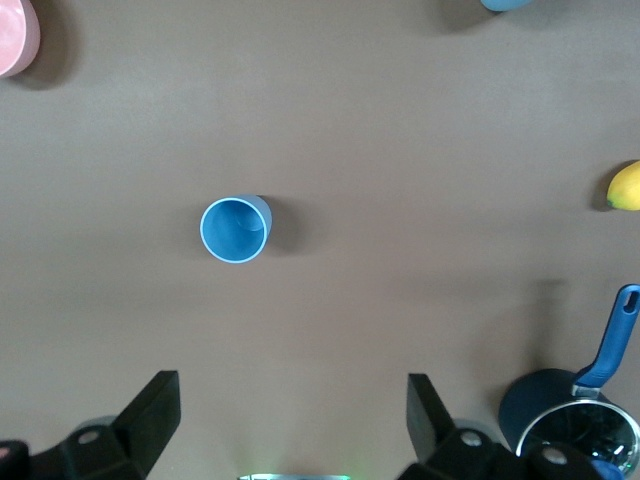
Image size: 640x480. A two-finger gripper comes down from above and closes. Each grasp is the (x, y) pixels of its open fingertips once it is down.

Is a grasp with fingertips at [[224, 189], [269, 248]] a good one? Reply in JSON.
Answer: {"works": true}

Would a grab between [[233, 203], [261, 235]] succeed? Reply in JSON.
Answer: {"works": false, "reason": "too_narrow"}

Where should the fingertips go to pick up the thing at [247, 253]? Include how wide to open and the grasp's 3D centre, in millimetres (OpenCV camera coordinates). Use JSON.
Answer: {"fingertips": [[213, 198], [264, 252]], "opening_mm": 90, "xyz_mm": [-102, -20, 476]}

